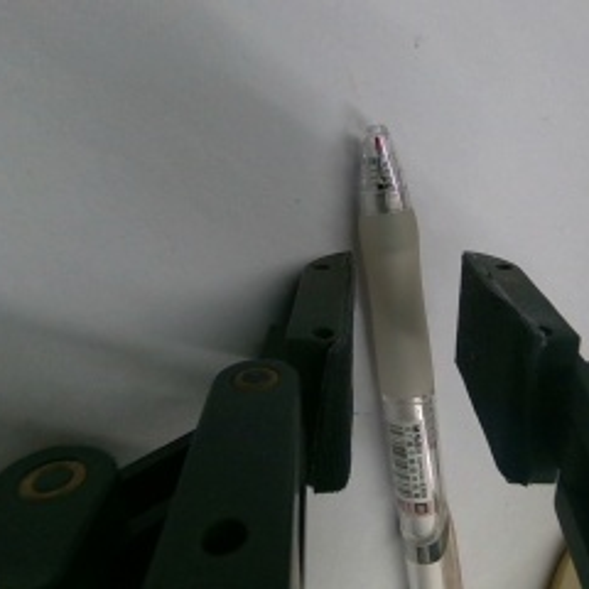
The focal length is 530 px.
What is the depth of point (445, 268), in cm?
12.7
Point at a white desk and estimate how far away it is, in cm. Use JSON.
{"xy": [99, 148], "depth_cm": 7.9}
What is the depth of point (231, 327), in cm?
9.6
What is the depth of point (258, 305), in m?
0.099
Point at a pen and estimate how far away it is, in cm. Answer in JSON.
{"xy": [398, 357], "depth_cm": 9.6}
